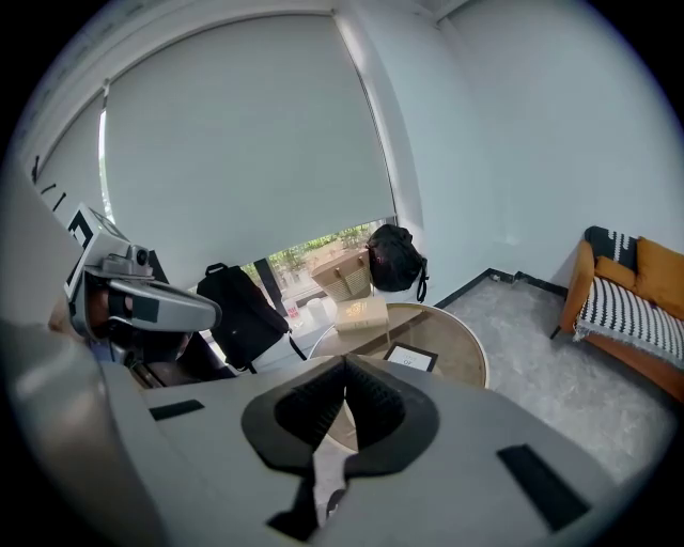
Of the spot at pixel column 445, row 297 and the spot at pixel column 395, row 359, the camera is closer to the spot at pixel column 395, row 359.
The spot at pixel column 196, row 282 has a depth from the camera of 0.764m.
The spot at pixel column 364, row 214 has a depth from the camera of 1.018m.
The distance between the lens and the spot at pixel column 436, row 264 is 1.066m.
Measured from the camera, the spot at pixel column 381, row 130 is 0.867m away.
